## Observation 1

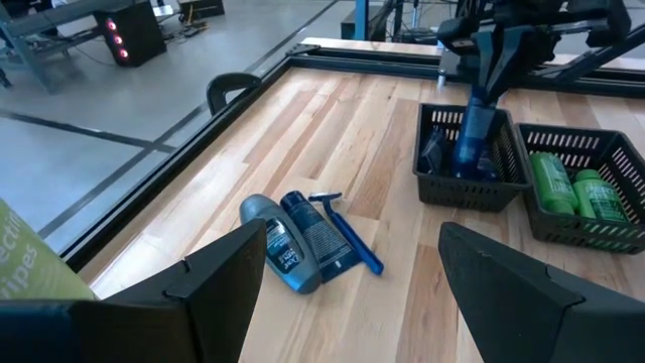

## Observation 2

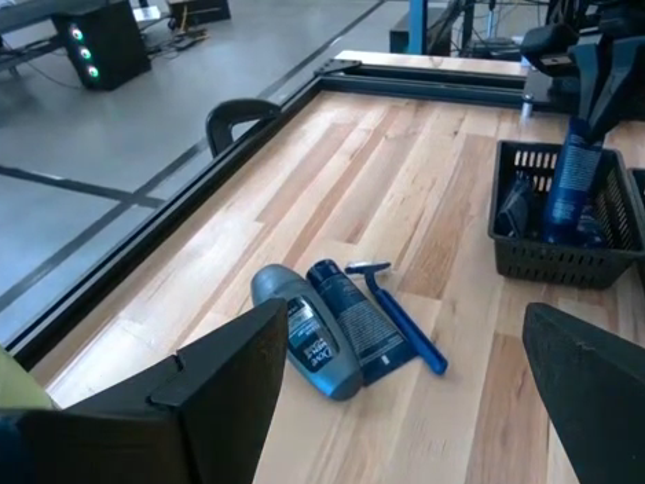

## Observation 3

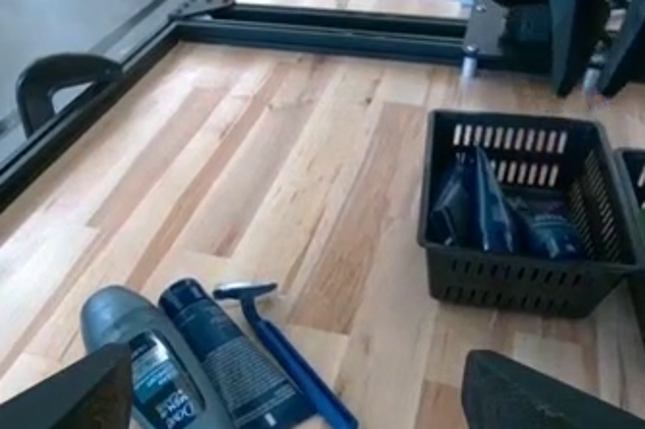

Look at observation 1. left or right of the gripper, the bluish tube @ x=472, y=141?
right

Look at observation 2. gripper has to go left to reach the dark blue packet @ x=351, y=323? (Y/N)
Y

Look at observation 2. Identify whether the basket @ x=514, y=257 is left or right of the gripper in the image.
right

